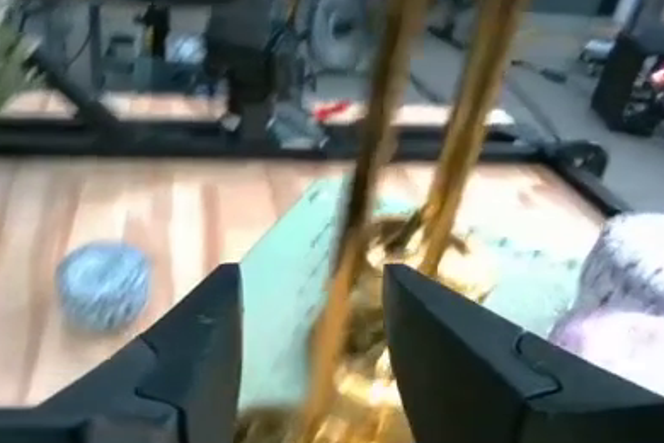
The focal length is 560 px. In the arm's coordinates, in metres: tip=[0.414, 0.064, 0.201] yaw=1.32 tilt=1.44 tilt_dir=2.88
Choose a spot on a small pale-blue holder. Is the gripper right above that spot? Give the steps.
Small pale-blue holder: at (106, 280)
Going straight down, the gripper lands at: (325, 293)
Gap right in the picture ≈ -0.114 m
Gap up in the picture ≈ 0.209 m
Picture right, in the arm's axes = (cos(yaw), sin(yaw)) = (cos(1.32), sin(1.32)) = (0.248, 0.969)
Picture up, in the arm's axes = (-sin(yaw), cos(yaw)) = (-0.969, 0.248)
Move = gap right * picture right + gap up * picture up = -0.114 * (0.248, 0.969) + 0.209 * (-0.969, 0.248) = (-0.231, -0.059) m
Goal = tip + move = (0.414, 0.064) + (-0.231, -0.059) = (0.183, 0.005) m
Length of the move = sqrt((-0.231)^2 + (-0.059)^2) = 0.238 m
Lined up (within 0.02 m)? 0.238 >= 0.02, so no
